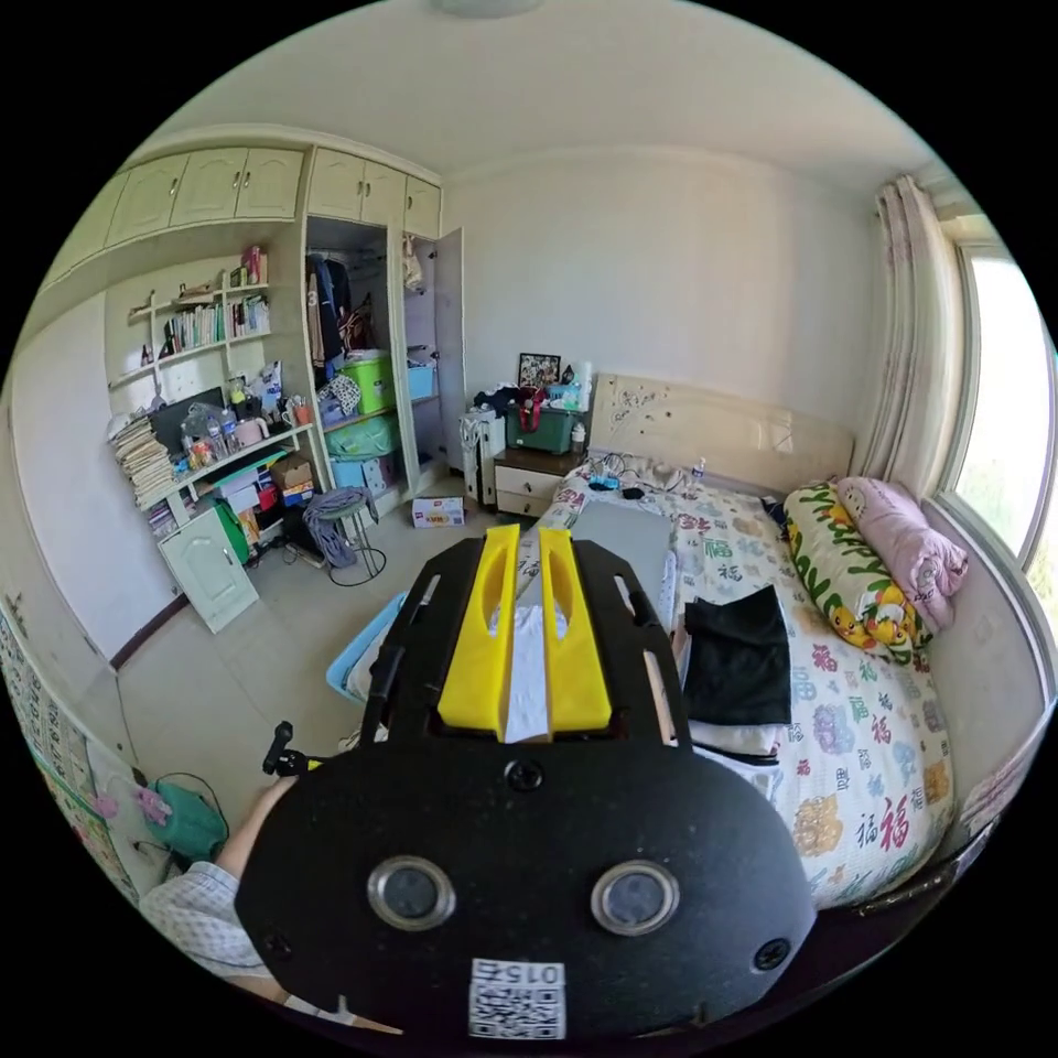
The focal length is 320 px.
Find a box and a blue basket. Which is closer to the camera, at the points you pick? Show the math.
Box: pixel (439, 513), depth: about 331.1 cm
Blue basket: pixel (339, 670), depth: about 126.0 cm
Compare the depths: 126.0 < 331.1
Closer to the camera: blue basket
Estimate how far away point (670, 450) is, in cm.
299.2
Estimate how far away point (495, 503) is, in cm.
348.4
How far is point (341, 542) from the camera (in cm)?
266.9
